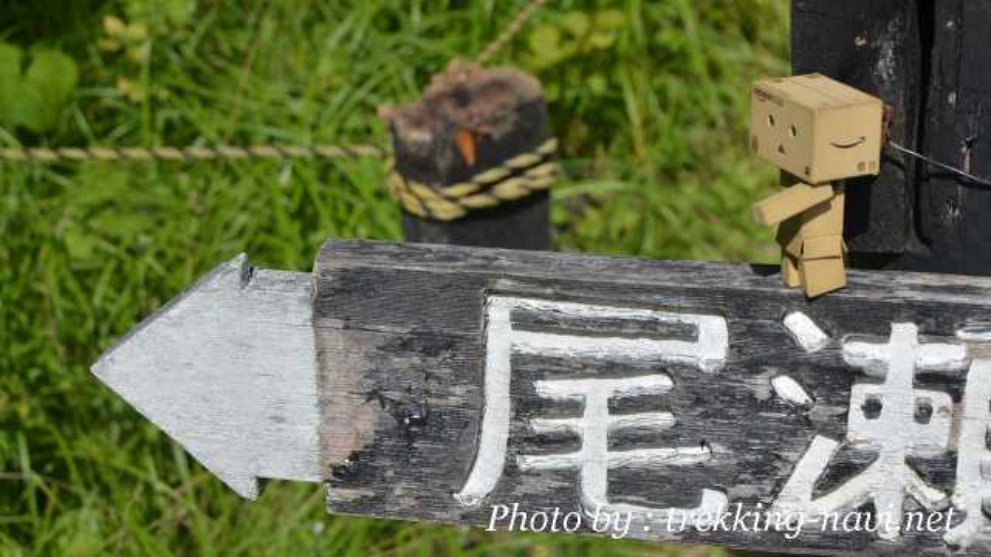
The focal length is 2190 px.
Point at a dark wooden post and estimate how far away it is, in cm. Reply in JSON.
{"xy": [474, 160], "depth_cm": 171.8}
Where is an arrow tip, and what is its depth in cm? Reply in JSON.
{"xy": [189, 375], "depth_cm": 130.6}
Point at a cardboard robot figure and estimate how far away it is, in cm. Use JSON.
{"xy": [813, 169], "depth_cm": 120.2}
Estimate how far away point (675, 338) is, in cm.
124.7
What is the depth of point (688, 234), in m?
2.14
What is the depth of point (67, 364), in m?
1.92
